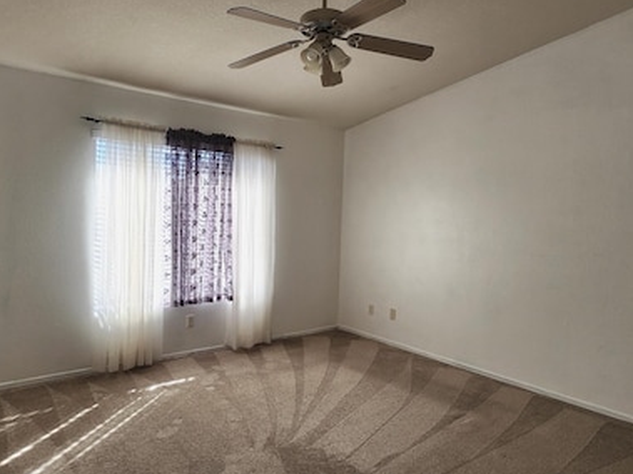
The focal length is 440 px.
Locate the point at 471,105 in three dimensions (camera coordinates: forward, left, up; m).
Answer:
(4.04, -1.36, 1.16)

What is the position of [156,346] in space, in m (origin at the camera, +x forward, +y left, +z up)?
(3.71, 1.41, -0.96)

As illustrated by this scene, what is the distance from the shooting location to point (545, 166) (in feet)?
11.9

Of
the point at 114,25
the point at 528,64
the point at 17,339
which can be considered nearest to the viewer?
the point at 114,25

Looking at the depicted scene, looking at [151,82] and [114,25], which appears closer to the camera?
[114,25]

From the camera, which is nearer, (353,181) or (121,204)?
(121,204)

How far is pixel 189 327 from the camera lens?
4017 millimetres

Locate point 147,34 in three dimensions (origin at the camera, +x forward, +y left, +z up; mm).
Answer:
(2754, 1098, 1309)

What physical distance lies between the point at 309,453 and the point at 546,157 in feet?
9.29

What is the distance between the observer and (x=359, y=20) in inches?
85.1

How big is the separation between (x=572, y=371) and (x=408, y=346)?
1.46m

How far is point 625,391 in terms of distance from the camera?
3.22 meters

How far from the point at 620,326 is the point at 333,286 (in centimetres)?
274

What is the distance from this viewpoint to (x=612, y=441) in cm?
289

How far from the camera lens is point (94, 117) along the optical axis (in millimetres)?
3357

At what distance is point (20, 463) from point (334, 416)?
187 centimetres

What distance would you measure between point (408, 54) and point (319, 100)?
1.89 metres

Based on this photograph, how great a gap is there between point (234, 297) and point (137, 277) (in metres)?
1.01

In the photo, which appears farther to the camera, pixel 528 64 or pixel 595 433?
pixel 528 64

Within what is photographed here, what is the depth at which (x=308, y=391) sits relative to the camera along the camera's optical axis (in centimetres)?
338

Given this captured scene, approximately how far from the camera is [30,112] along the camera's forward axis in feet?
10.1

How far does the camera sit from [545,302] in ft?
11.8

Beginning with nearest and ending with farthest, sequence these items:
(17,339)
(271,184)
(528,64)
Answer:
(17,339), (528,64), (271,184)
